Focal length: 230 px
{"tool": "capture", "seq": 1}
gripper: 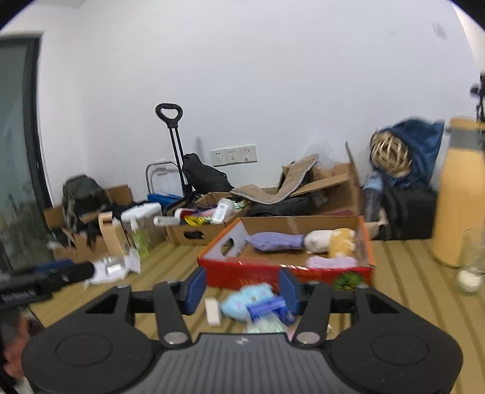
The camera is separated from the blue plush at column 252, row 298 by 34 centimetres.
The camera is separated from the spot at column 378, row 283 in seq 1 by 36 centimetres.
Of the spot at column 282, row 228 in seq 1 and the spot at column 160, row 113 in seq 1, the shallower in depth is the spot at column 282, row 228 in seq 1.
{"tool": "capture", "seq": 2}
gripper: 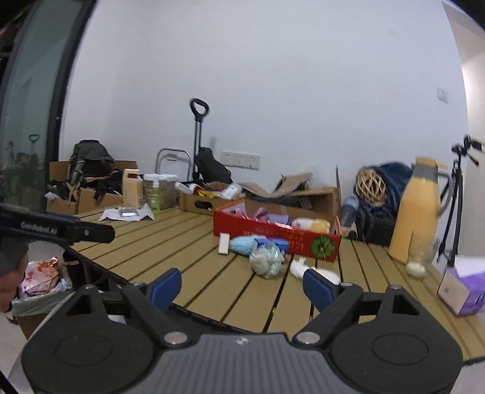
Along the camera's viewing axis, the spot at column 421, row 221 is 47 centimetres out.
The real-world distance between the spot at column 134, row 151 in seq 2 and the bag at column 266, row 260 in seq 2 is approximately 159 centimetres.
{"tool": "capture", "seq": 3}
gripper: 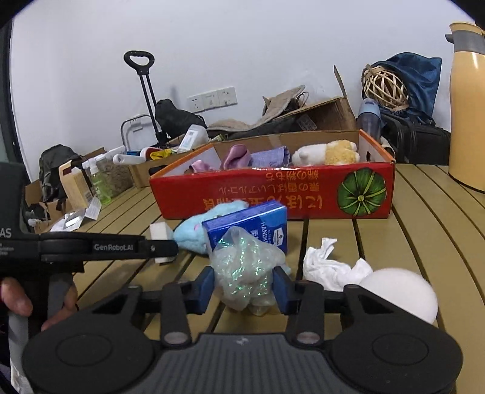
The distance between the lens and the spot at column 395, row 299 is 11 centimetres.
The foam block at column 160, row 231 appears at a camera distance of 23 centimetres.
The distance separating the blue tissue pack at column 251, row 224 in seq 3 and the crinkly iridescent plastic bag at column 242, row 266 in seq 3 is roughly 6 centimetres.
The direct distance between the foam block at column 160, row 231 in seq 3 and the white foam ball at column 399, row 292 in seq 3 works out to 22 centimetres.
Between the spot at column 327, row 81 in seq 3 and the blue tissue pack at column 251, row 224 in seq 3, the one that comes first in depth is the blue tissue pack at column 251, row 224 in seq 3.
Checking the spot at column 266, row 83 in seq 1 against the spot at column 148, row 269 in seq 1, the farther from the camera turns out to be the spot at column 266, row 83 in seq 1.
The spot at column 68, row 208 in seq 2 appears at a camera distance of 113 centimetres.
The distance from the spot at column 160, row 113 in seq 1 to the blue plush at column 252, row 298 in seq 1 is 88 centimetres.
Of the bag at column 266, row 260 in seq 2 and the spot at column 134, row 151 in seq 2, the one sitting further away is the spot at column 134, row 151 in seq 2.
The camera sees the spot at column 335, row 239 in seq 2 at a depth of 49 centimetres.
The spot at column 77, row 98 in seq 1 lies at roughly 134 centimetres from the camera.
